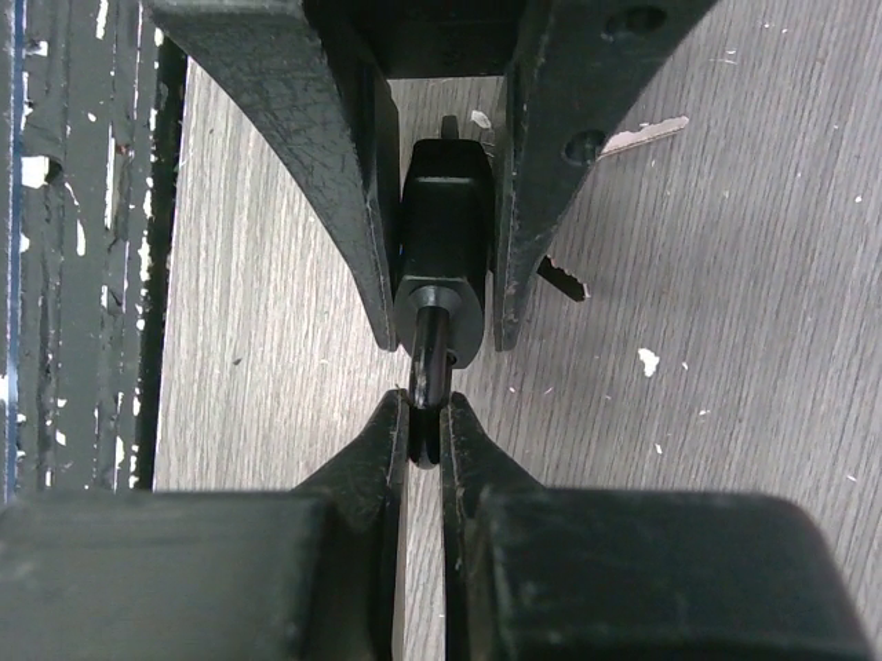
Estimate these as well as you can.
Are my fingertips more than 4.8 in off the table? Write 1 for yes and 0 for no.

0

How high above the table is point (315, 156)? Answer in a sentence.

It's 3.8 in up.

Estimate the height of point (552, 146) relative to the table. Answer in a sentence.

It's 3.6 in up.

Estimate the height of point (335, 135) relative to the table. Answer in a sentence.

Its height is 3.9 in.

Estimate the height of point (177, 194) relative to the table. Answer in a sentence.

It's 0.0 in up.

